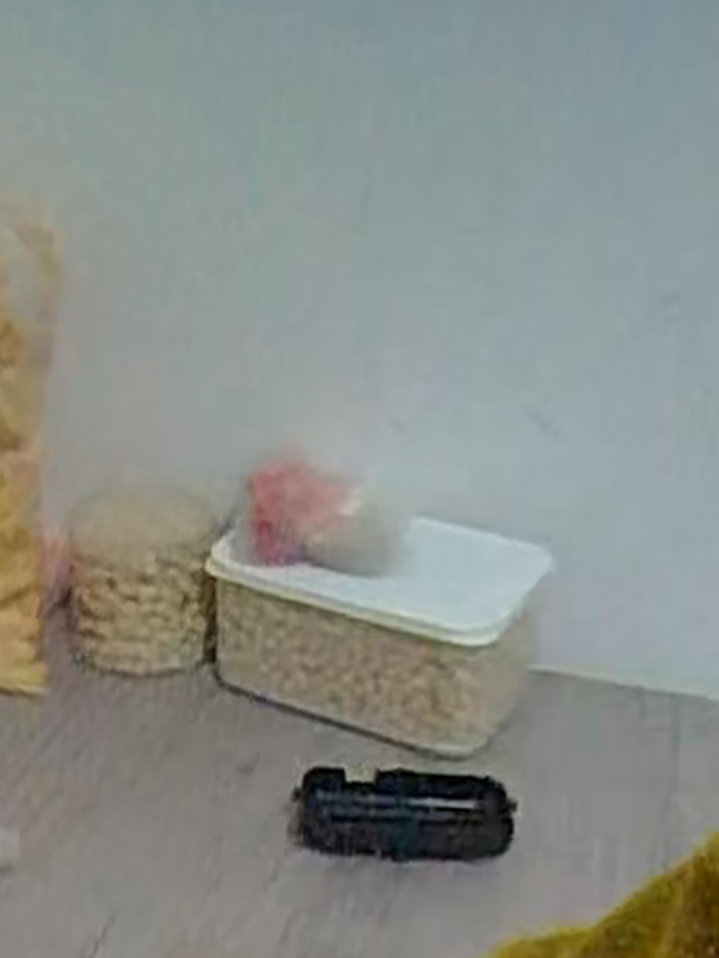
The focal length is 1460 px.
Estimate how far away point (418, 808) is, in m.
0.771
